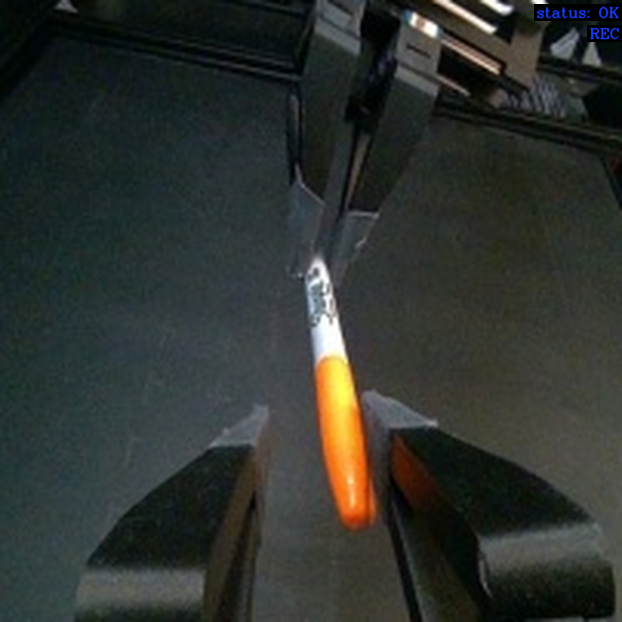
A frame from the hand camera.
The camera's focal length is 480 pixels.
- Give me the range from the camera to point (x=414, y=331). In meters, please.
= 0.430
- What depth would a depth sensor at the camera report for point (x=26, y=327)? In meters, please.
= 0.377
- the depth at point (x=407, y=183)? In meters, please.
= 0.552
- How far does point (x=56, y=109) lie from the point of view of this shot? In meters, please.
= 0.547
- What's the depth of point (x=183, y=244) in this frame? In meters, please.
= 0.452
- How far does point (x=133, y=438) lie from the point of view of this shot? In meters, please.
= 0.337
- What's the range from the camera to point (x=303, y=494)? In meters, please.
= 0.331
